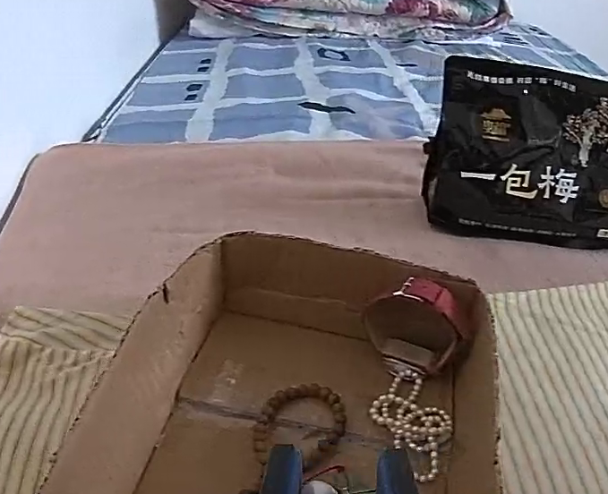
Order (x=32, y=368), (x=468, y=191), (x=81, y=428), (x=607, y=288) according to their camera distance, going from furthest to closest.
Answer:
(x=468, y=191) > (x=607, y=288) > (x=32, y=368) > (x=81, y=428)

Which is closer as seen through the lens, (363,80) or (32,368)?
(32,368)

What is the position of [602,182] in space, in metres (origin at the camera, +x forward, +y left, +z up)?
(0.439, -0.262, 0.065)

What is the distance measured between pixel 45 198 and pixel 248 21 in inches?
29.25

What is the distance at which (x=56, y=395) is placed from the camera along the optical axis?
0.986 feet

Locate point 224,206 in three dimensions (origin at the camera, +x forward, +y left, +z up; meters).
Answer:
(0.493, 0.071, 0.037)

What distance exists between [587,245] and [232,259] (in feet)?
1.071

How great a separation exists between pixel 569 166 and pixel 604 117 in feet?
0.185

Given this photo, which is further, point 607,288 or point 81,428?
point 607,288

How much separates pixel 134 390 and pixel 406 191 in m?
0.346

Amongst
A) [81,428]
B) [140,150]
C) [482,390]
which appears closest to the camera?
[81,428]

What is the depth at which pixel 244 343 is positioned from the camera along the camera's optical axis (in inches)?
13.16

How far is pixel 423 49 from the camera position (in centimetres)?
107.3

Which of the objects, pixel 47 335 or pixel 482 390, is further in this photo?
pixel 47 335

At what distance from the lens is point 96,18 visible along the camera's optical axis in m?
0.716

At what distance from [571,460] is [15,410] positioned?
33.1 centimetres

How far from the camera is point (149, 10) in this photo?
1.004m

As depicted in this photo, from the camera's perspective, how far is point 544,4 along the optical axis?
5.018ft

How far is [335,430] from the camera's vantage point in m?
0.281

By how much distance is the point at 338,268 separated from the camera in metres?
0.329

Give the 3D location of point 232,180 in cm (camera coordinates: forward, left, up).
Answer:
(53.2, 6.9, 6.5)

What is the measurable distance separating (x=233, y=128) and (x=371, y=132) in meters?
0.168

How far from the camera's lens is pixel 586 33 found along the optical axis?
1576 mm
